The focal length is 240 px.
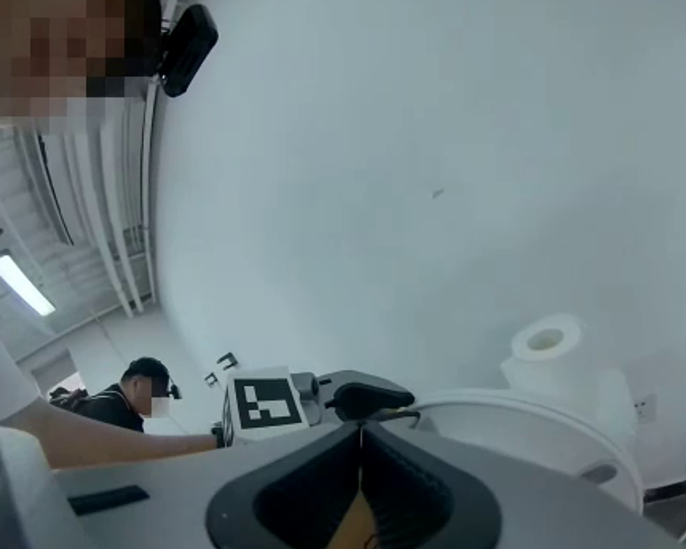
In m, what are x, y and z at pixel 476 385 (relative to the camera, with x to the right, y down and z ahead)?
(0.315, 0.259, 0.482)

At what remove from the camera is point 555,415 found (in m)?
0.140

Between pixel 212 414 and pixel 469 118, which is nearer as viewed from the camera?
pixel 469 118

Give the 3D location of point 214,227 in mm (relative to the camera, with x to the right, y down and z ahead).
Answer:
(-614, -234, 1106)

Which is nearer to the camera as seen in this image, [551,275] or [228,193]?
[551,275]

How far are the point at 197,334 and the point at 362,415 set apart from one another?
238.8 cm

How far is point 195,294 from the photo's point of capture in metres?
1.687

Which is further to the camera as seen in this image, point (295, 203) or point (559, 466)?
point (295, 203)

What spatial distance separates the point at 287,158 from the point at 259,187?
17.6 cm

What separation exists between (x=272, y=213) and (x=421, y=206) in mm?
507

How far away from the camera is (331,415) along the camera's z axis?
230 mm

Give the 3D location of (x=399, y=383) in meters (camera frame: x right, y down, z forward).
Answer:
(0.165, 0.321, 0.650)

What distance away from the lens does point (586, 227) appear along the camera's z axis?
0.281 metres

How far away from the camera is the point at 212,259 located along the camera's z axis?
48.70 inches

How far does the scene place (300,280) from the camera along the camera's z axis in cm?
79.2

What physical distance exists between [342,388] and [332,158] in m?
0.517

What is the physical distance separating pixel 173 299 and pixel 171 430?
184.3 centimetres

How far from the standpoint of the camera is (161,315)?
10.235 feet

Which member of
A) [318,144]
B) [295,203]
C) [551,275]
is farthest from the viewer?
[295,203]

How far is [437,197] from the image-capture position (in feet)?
1.438

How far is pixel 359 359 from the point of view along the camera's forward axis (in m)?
0.730

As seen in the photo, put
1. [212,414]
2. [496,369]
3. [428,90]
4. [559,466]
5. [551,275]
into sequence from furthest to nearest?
[212,414] > [496,369] > [428,90] > [551,275] > [559,466]

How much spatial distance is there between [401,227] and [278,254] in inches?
18.61
